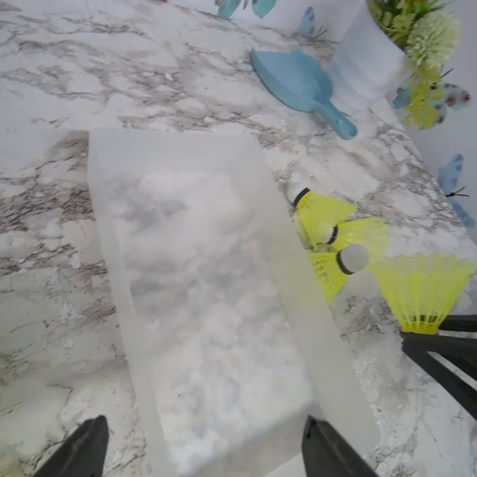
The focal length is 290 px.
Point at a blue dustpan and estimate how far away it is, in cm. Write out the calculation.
Pixel: (290, 73)
Edge pixels: (260, 51), (355, 127)
Apparent span = √((355 − 260)² + (127 − 51)²) = 122 px
Physical span ≈ 19.1 cm
Depth = focal length × physical span ÷ apparent span = 290 × 19.1 ÷ 122 = 45.4 cm
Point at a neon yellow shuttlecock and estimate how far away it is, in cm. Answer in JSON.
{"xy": [423, 283], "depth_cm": 22.0}
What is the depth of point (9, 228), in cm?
23.4
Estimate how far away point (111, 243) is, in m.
0.23
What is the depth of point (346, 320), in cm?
34.2
